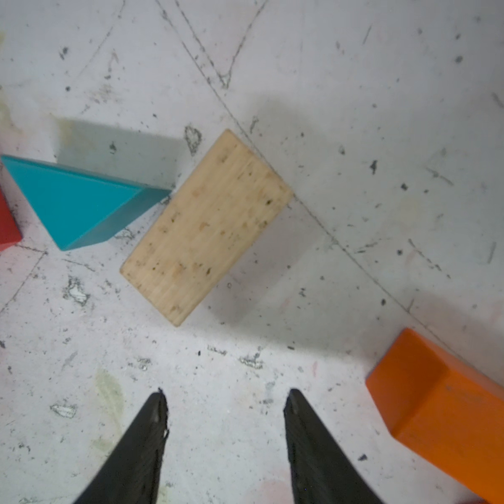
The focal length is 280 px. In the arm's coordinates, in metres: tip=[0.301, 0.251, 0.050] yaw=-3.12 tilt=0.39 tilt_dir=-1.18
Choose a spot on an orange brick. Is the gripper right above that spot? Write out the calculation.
Orange brick: at (486, 423)
Going straight down, the gripper lands at: (235, 357)
Gap right in the picture ~ 0.083 m
Gap up in the picture ~ -0.001 m
Picture right, in the arm's axes = (cos(yaw), sin(yaw)) = (cos(-3.12), sin(-3.12)) = (-1.000, -0.022)
Picture up, in the arm's axes = (-sin(yaw), cos(yaw)) = (0.022, -1.000)
Move = gap right * picture right + gap up * picture up = 0.083 * (-1.000, -0.022) + (-0.001) * (0.022, -1.000) = (-0.083, -0.001) m
Target = tip + move = (0.301, 0.251) + (-0.083, -0.001) = (0.218, 0.250) m
Length of the move = sqrt((-0.083)**2 + (-0.001)**2) = 0.083 m
Lined up (within 0.02 m)? 0.083 >= 0.02, so no
